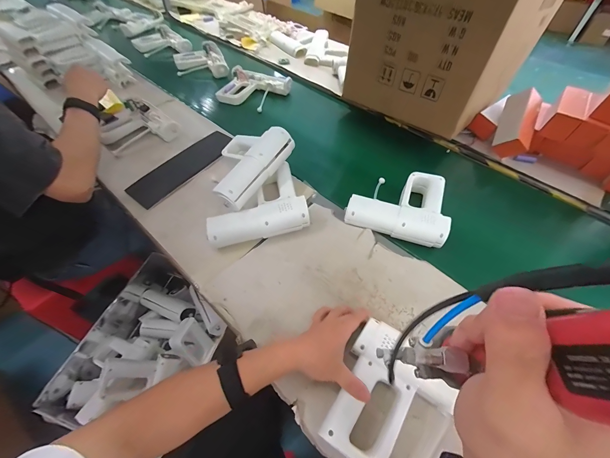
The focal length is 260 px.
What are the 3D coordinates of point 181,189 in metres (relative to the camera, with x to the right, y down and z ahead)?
(-0.311, -0.100, 0.663)

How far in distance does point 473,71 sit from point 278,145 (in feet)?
1.524

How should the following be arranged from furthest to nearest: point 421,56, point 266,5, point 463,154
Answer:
point 266,5
point 463,154
point 421,56

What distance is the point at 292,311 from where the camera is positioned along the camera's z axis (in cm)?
48.1

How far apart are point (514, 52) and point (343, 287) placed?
74.4cm

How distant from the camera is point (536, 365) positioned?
10.9 cm

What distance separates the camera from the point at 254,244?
561 mm

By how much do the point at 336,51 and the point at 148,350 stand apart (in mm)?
1283

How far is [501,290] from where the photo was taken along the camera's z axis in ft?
0.394

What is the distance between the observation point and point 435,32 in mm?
593

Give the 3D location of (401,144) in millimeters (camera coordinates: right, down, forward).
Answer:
(305, -268, 835)

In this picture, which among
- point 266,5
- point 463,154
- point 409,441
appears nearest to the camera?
point 409,441

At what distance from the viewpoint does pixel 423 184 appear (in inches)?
24.98

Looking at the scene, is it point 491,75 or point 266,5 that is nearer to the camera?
point 491,75

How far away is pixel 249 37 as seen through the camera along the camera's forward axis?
1.143 m

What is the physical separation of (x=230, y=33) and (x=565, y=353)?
5.102ft

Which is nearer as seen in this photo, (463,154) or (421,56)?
(421,56)

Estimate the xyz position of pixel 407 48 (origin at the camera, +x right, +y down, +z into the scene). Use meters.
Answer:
(0.250, -0.439, 0.644)

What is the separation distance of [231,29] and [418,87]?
3.354 feet

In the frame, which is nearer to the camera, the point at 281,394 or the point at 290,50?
the point at 281,394

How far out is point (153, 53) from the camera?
3.601 ft

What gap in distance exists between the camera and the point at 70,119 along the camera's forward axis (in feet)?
1.814

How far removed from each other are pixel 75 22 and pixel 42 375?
4.237 ft
